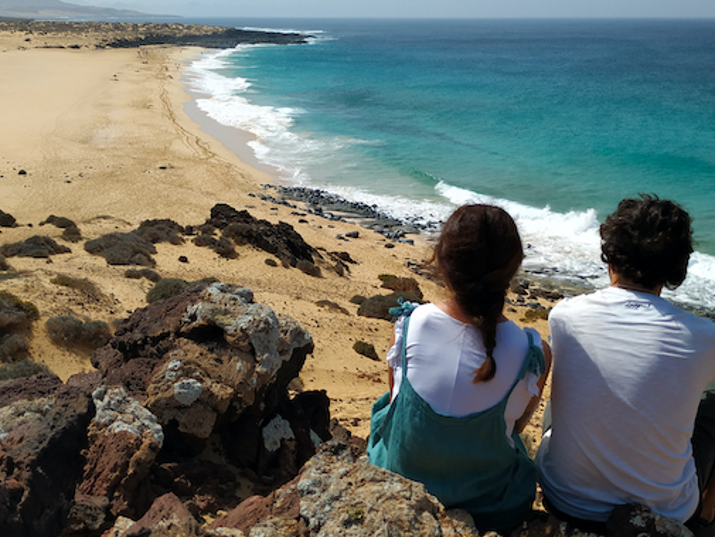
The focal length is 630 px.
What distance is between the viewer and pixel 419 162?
2955 centimetres

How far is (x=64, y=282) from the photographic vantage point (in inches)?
430

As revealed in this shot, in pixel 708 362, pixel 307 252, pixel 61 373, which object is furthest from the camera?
pixel 307 252

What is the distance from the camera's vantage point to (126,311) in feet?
35.0

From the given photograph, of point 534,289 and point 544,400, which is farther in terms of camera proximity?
point 534,289

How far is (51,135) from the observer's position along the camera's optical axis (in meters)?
28.8

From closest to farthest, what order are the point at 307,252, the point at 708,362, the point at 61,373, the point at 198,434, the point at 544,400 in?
the point at 708,362, the point at 198,434, the point at 61,373, the point at 544,400, the point at 307,252

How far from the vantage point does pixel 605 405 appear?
117 inches

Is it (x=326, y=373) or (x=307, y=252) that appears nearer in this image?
(x=326, y=373)

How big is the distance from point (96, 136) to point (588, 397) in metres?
30.6

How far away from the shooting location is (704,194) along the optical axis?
25001mm

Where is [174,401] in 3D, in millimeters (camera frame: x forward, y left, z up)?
(5205, 1507, -1093)

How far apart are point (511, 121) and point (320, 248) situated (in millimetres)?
26010

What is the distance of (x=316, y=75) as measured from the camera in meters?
62.1

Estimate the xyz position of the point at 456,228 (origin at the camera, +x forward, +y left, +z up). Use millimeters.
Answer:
(2781, -433, 176)

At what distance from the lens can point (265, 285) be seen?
14.1 metres

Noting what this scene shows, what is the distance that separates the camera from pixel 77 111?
3488 cm

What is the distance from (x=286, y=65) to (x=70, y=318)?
65623mm

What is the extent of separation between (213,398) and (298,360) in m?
1.20

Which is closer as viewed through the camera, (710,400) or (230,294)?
(710,400)

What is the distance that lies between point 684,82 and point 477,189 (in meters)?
47.7

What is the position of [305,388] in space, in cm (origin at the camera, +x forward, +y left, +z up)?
(922, 76, -173)

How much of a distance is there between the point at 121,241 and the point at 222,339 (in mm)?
9940
